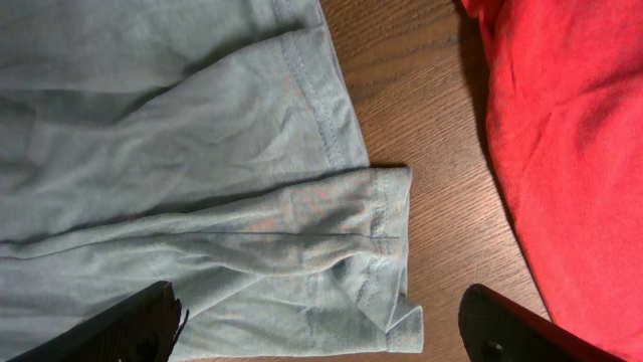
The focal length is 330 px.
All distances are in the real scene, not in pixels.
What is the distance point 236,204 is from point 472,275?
0.502 ft

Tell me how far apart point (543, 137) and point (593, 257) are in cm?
8.8

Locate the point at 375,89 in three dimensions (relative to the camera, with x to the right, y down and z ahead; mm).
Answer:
(30, -48, 175)

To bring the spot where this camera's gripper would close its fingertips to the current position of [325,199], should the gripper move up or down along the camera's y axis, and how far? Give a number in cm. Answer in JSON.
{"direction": "up", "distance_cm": 2.4}

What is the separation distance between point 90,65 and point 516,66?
22.0 cm

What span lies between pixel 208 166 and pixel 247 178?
0.023 m

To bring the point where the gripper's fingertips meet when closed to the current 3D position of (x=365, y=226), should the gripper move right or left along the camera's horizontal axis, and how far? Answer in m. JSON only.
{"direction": "right", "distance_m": 0.027}

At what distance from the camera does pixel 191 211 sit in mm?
197

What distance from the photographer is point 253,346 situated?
0.214 metres

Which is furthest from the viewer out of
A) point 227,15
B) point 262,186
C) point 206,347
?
point 206,347

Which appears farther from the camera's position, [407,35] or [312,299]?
[312,299]

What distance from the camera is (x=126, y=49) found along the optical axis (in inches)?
6.75

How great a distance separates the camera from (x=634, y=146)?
6.94 inches

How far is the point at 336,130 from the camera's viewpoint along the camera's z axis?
179 mm

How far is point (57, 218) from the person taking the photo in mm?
199

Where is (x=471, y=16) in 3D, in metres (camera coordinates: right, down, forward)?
(0.076, -0.081, 0.160)

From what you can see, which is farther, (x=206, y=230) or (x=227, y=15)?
(x=206, y=230)

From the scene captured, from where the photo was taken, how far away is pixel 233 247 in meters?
0.196

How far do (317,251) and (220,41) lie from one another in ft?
0.408

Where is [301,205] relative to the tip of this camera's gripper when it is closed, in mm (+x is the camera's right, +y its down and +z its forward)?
(-10, -20, 96)

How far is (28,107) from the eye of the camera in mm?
180

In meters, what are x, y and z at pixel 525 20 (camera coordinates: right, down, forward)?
(0.095, -0.073, 0.148)

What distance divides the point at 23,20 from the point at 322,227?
0.629 ft

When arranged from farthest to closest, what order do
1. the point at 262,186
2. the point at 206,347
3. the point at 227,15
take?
the point at 206,347
the point at 262,186
the point at 227,15

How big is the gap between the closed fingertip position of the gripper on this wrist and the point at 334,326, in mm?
125

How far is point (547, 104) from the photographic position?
0.168m
